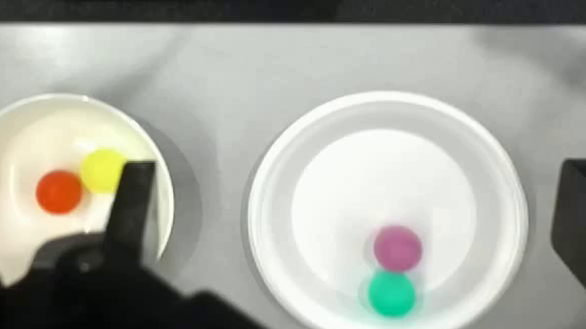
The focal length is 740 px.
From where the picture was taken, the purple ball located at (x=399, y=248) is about 622 millimetres away.
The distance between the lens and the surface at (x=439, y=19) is 1439 millimetres.
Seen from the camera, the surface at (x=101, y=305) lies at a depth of 105 millimetres.
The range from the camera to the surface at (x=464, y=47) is 620 millimetres.
